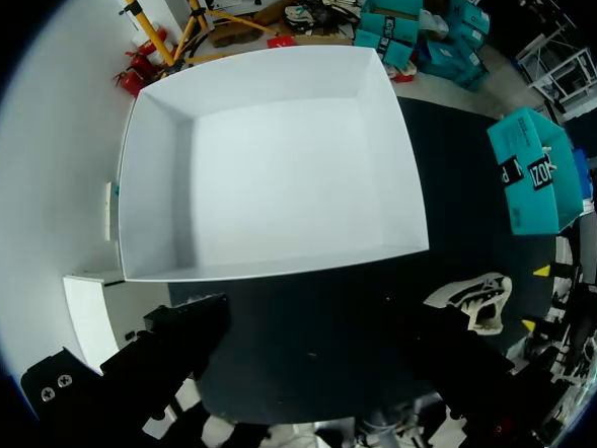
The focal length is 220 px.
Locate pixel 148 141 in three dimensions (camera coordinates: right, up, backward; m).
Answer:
(-0.256, 0.139, -0.278)

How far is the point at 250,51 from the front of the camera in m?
1.16

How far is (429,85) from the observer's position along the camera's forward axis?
1032 millimetres

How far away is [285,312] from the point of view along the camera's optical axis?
0.34 m

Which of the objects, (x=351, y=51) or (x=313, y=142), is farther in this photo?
(x=313, y=142)

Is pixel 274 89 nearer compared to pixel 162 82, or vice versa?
pixel 162 82

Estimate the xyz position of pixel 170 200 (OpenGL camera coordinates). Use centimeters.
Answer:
(-24.0, 4.4, -34.9)

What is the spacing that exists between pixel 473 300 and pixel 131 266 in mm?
544

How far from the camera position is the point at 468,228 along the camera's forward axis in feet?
1.12

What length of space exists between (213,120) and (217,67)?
128 millimetres

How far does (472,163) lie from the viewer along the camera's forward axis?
350 millimetres

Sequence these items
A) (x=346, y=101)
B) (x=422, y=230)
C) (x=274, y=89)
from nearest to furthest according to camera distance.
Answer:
1. (x=422, y=230)
2. (x=274, y=89)
3. (x=346, y=101)

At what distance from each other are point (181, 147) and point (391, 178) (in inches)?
15.03

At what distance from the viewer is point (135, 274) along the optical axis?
0.24 m

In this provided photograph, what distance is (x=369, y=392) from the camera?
323mm

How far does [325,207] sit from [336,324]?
0.660ft

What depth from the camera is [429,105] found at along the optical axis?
0.36 meters

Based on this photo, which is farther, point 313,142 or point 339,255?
point 313,142

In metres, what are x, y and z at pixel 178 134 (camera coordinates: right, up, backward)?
(-0.247, 0.183, -0.362)

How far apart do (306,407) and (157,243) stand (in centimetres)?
42.9

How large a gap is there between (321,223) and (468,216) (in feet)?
1.04

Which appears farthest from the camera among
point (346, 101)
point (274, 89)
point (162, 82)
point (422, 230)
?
point (346, 101)

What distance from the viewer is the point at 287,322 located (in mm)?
336
